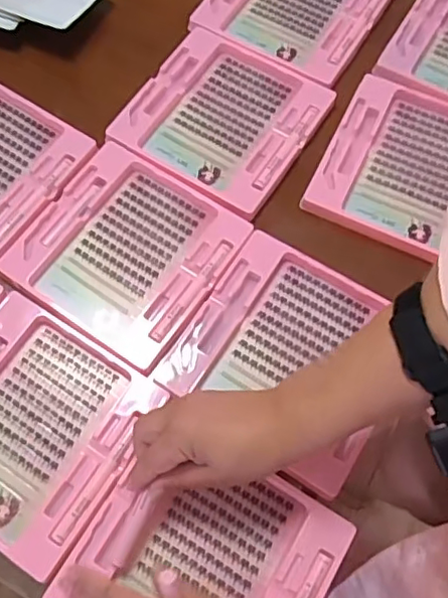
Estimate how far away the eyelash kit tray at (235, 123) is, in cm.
69.4
